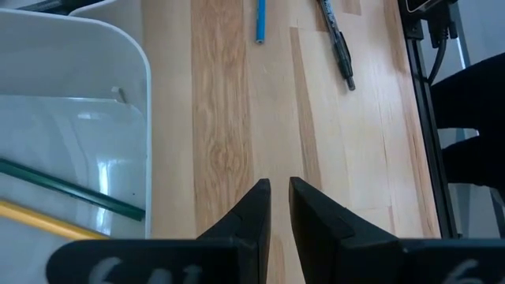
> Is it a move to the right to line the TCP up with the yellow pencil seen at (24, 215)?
no
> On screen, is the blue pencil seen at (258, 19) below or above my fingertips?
above
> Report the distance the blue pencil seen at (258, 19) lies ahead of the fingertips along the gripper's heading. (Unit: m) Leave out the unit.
0.157
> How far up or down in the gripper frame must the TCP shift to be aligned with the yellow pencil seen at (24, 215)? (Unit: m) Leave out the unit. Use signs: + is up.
-0.034
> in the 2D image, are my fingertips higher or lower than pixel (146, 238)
higher
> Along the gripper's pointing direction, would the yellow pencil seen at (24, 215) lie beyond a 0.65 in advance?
yes
